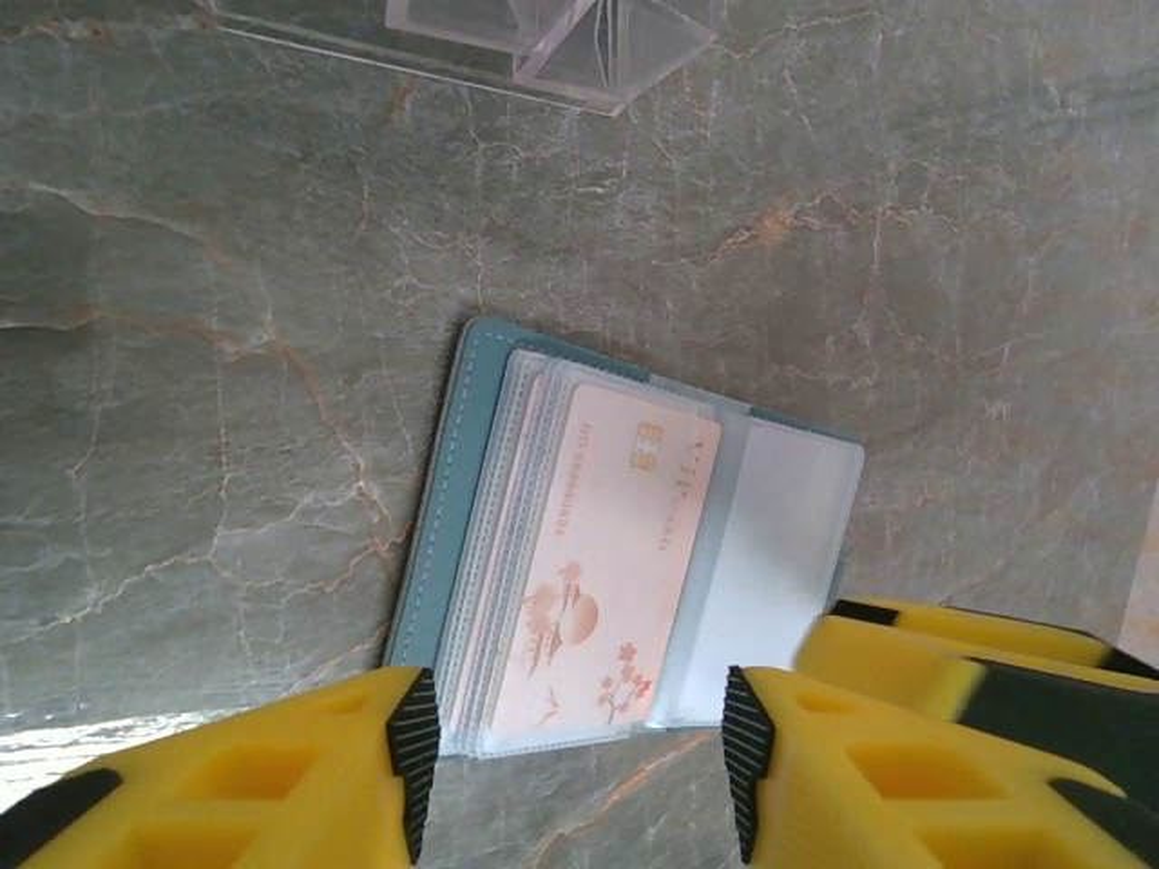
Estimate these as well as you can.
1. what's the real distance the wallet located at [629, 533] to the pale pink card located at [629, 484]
about 1.3 cm
